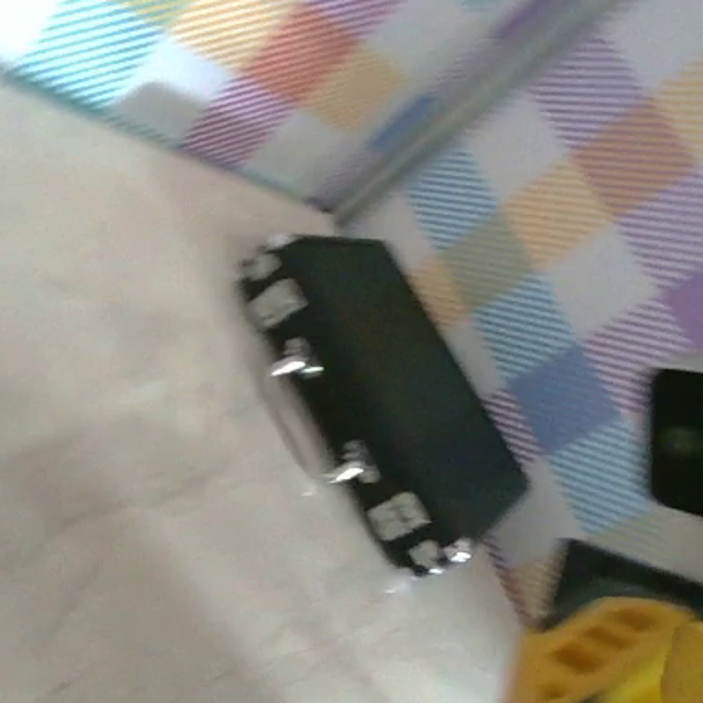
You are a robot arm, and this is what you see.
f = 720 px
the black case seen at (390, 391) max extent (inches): 11.0
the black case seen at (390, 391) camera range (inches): 22.8
